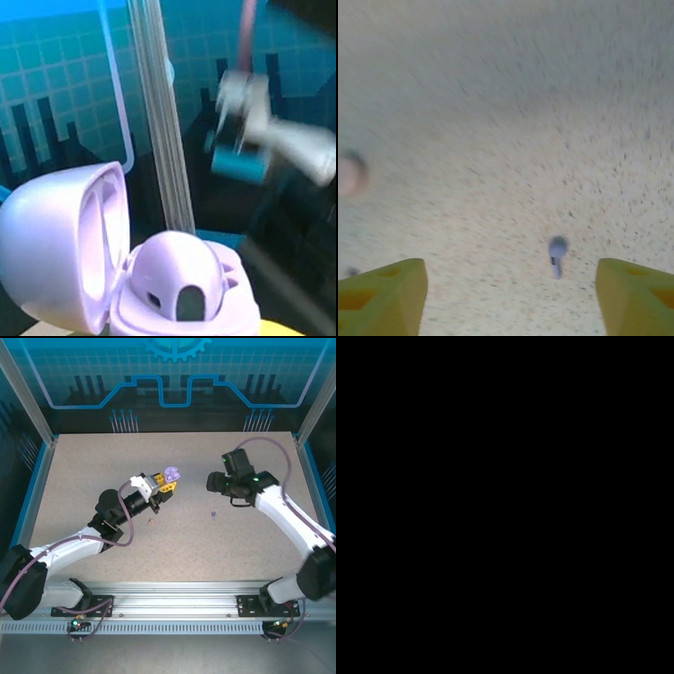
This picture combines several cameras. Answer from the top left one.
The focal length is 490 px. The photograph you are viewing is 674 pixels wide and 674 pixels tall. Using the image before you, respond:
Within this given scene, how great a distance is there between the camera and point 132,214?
0.840 meters

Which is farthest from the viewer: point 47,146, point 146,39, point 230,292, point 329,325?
point 146,39

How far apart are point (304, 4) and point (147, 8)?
0.649 meters

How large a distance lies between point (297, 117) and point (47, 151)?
370 millimetres

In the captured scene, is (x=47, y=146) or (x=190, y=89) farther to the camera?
(x=190, y=89)

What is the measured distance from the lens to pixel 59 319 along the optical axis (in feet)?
0.234

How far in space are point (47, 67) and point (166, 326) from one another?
2.200 feet

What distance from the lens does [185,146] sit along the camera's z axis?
876mm

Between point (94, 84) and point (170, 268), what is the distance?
72.0 centimetres

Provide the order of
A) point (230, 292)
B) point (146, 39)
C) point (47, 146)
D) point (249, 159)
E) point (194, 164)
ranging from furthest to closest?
point (194, 164) > point (146, 39) > point (47, 146) > point (249, 159) > point (230, 292)

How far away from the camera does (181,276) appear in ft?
0.207

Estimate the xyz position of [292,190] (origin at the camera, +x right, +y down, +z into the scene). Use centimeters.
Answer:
(5.4, 1.0, 21.2)

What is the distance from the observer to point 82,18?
2.417 feet

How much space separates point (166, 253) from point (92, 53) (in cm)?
72.3

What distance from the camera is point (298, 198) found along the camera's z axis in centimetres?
20.9

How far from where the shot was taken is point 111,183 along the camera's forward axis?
0.280ft

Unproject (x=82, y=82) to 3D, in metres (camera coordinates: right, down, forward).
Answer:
(-0.128, -0.128, 0.740)

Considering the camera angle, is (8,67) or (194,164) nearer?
(8,67)

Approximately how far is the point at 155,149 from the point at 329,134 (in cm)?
30.3

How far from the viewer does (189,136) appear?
86.2cm

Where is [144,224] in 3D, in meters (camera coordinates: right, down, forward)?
(-0.042, 0.100, 0.861)

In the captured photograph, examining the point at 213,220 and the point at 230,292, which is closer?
the point at 230,292

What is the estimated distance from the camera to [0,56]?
630mm
